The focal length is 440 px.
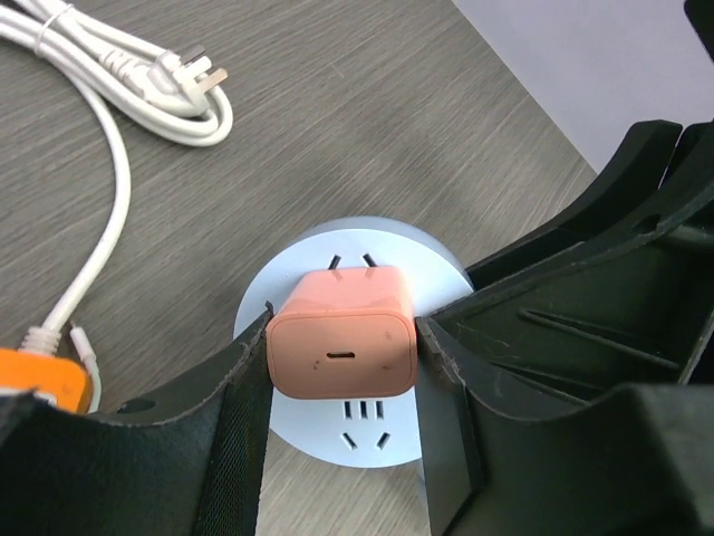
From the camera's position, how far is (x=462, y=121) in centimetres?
37.2

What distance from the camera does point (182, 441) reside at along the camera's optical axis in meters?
0.060

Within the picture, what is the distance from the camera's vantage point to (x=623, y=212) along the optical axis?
6.78 inches

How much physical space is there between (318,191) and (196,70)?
0.324 ft

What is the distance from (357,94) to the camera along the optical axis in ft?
1.080

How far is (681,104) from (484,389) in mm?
469

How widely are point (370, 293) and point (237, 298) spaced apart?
0.135 metres

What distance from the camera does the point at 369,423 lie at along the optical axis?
0.560ft

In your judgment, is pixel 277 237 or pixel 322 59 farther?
pixel 322 59

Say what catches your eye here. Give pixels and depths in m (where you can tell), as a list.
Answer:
- orange power strip [39,380]: 0.171 m
- pink plug [340,347]: 0.121 m
- coiled white cable [135,85]

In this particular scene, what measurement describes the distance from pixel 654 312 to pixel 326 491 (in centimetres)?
18.1

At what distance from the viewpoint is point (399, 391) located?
0.123 m

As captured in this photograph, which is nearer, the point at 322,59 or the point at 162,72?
the point at 162,72

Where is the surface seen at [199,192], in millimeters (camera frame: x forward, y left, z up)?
(254, 92, 45)

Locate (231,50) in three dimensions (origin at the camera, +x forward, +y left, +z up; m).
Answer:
(0.292, 0.085, 0.148)

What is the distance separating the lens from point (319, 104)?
0.311 meters

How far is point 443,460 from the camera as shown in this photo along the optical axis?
0.098m

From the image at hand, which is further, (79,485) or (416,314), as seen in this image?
(416,314)
